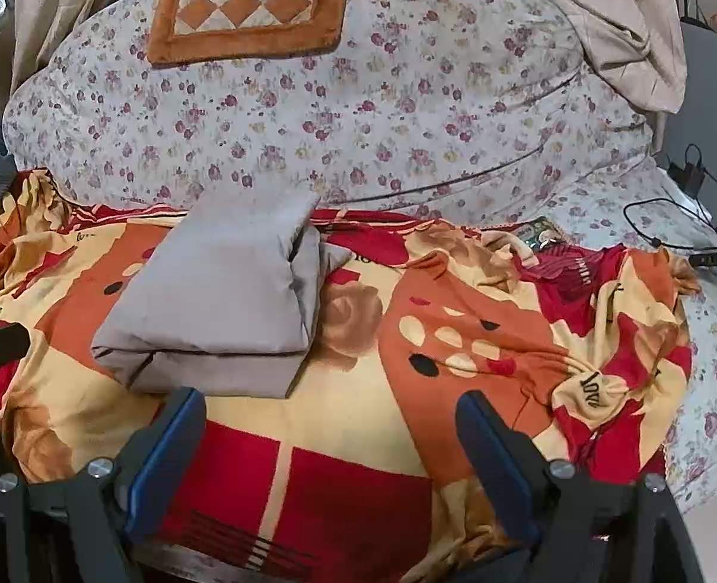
- Distance from camera: which is greater, pixel (366, 564) or pixel (150, 513)?
[A] pixel (366, 564) [B] pixel (150, 513)
- [A]
- which one is more distant pixel (322, 379) or pixel (175, 429)
[A] pixel (175, 429) [B] pixel (322, 379)
- [B]
- I'd like the distance from the camera to pixel (516, 61).
[A] 55 centimetres [B] 27 centimetres
- [A]
- Give the depth of pixel (180, 317) relative to the camera.
[A] 30 centimetres [B] 58 centimetres
- [A]
- Depth of pixel (280, 402) from the viewer?
[A] 30 centimetres [B] 60 centimetres
- [A]
- Kindly provide the distance between pixel (322, 379) and pixel (150, 513).
[A] 44 centimetres [B] 26 centimetres
- [B]
